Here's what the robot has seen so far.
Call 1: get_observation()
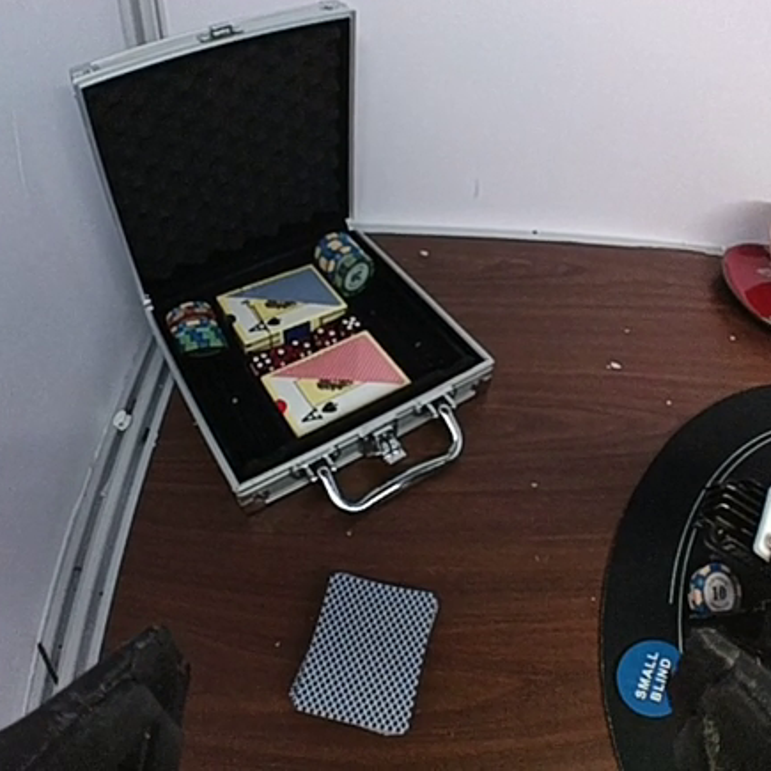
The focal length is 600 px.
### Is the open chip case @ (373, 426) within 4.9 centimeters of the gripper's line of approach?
No.

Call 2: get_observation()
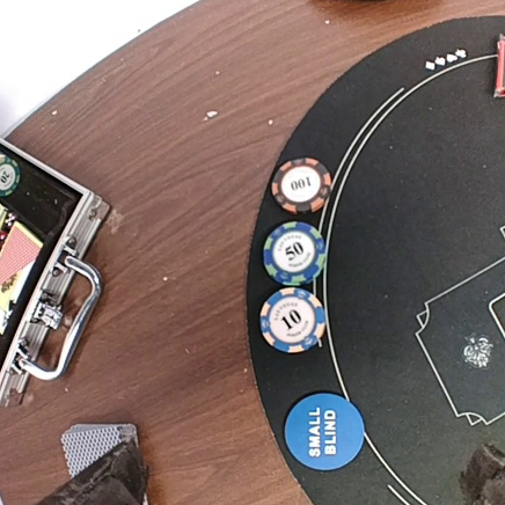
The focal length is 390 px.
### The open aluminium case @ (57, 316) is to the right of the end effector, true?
No.

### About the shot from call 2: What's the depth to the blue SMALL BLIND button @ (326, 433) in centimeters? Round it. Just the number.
22

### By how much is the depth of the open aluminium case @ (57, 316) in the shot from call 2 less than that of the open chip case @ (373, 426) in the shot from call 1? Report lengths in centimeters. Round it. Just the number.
13

